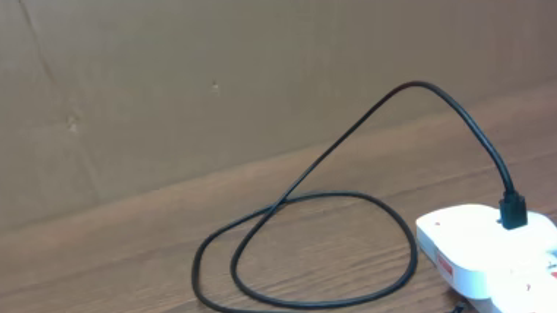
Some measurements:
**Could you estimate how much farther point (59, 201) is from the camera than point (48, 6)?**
by 0.085 m

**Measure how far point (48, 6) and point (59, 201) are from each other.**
Close to 0.256 m.

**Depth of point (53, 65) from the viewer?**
Approximately 0.554 m.

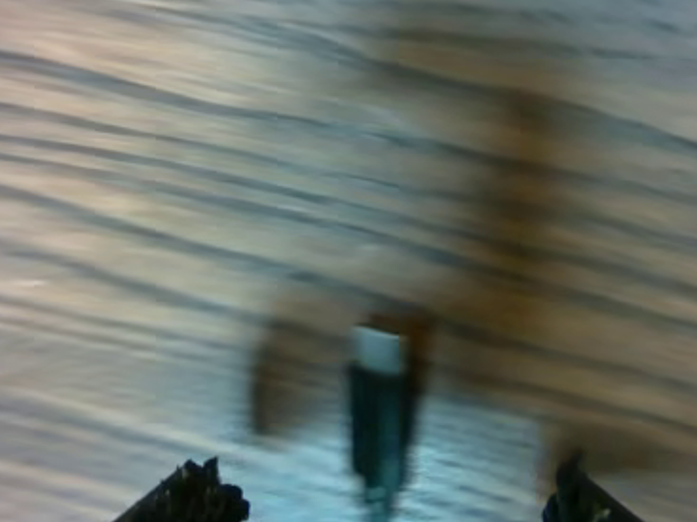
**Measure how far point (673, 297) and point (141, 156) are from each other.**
Close to 0.087 m.

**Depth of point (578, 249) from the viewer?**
Approximately 0.092 m.

